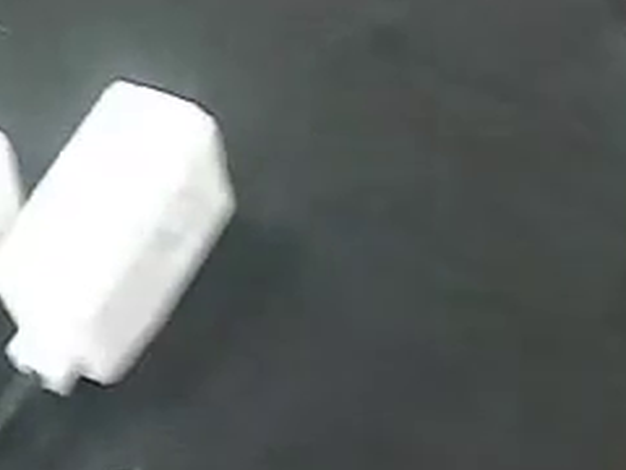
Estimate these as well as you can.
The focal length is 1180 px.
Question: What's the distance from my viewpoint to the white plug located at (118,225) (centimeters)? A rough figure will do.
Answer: 22 centimeters.

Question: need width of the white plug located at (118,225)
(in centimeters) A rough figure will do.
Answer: 3 centimeters.

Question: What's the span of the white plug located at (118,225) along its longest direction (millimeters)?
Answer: 60 millimeters.

